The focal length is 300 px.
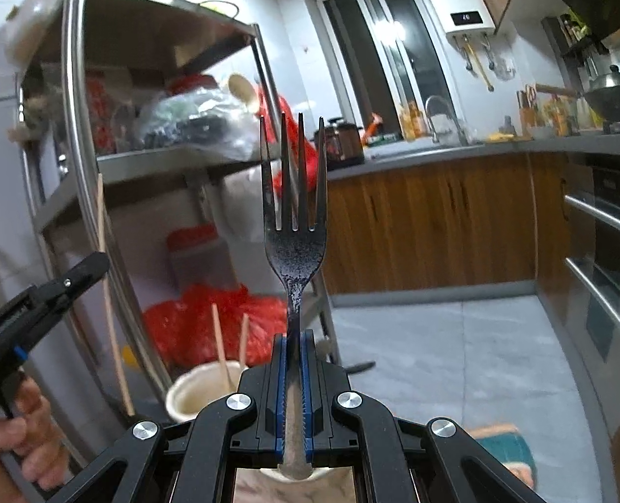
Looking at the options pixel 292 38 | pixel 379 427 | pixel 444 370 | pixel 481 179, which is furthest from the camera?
pixel 292 38

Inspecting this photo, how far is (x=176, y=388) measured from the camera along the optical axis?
238 millimetres

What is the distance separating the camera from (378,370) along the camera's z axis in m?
1.139

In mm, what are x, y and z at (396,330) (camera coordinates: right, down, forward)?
(421, 379, 1390)

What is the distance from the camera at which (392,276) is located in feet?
5.213

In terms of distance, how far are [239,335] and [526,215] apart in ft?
4.550

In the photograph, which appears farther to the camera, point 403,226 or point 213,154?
point 403,226

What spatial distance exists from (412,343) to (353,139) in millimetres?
1114

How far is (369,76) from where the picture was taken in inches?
75.52

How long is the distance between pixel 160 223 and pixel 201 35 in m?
0.548

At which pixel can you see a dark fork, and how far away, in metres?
(293, 243), 0.126 metres

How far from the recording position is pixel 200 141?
18.69 inches

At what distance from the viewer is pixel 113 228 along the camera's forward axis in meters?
0.672

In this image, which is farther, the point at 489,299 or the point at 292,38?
the point at 292,38

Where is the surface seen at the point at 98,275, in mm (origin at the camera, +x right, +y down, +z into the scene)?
(-155, 15, 182)

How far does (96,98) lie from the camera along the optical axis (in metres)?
0.421

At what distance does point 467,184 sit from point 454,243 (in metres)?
0.305

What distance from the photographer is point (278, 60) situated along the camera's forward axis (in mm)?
1679
